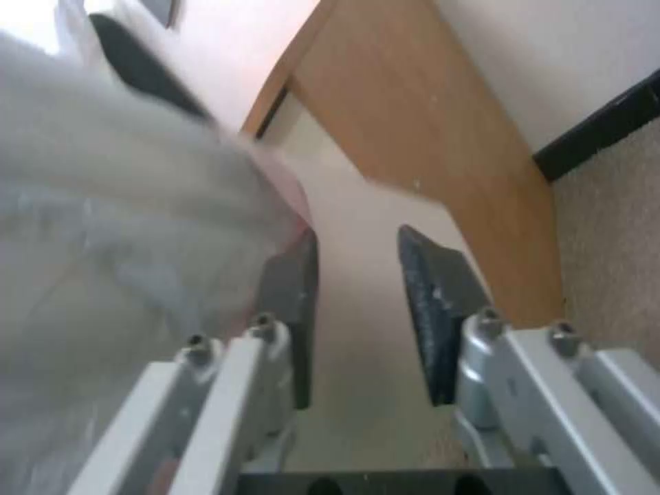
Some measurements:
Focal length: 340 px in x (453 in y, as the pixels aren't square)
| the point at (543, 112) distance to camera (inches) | 21.6 |
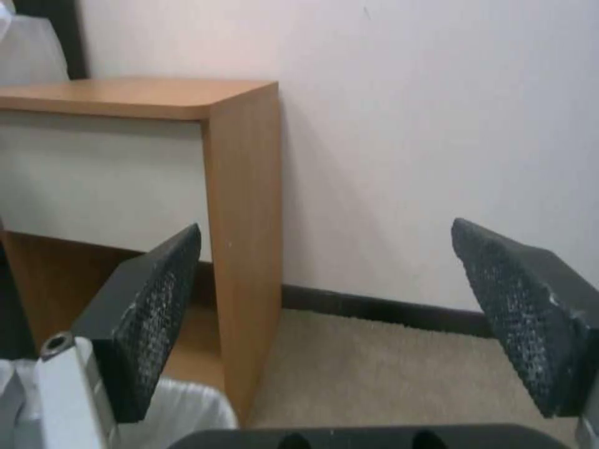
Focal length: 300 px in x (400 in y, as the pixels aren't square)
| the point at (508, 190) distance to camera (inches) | 25.4 |
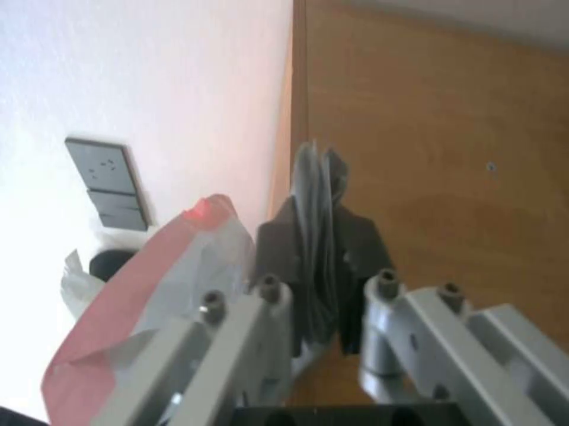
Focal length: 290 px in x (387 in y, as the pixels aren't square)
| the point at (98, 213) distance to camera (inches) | 22.0 |
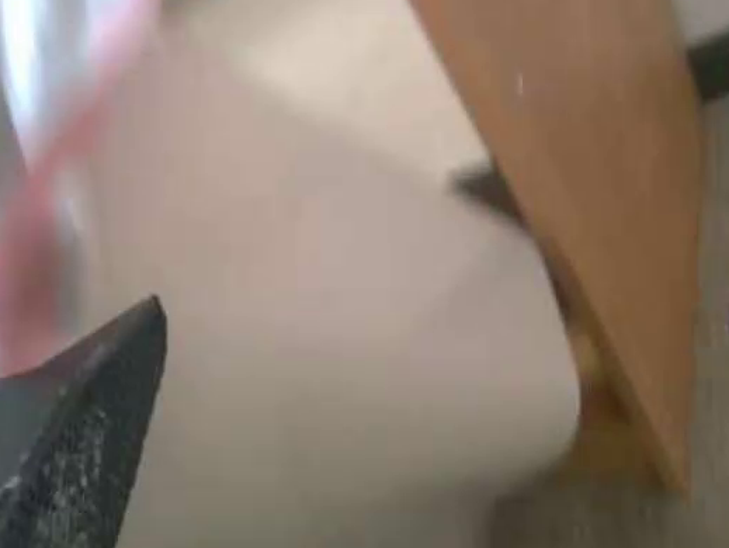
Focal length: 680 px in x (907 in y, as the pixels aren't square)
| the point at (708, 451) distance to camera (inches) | 20.0 |
